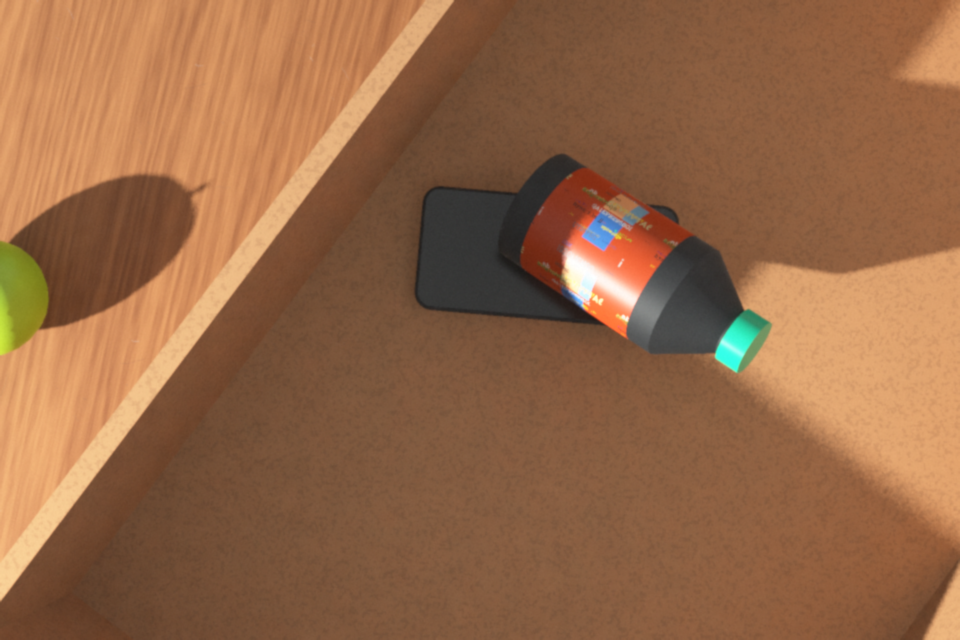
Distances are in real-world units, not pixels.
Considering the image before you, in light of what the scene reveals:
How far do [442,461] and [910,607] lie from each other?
26.9 centimetres

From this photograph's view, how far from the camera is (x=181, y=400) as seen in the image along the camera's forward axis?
725 mm

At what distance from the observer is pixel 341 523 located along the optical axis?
2.695 feet

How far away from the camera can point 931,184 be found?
82.9 centimetres

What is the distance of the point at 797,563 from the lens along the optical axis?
2.691 ft

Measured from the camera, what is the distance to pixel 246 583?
0.820 metres

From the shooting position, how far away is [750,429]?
82.4 centimetres

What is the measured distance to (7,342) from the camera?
0.787 metres

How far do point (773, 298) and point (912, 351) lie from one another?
0.082 metres

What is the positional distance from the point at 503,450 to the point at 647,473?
0.080 metres

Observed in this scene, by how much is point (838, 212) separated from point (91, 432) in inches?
17.01

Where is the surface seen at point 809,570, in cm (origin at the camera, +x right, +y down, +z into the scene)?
(18.1, 13.8, 82.0)

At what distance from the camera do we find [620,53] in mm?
833

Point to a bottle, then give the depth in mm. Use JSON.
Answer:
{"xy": [628, 265], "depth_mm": 738}

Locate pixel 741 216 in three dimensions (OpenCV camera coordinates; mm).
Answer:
(145, -57, 829)
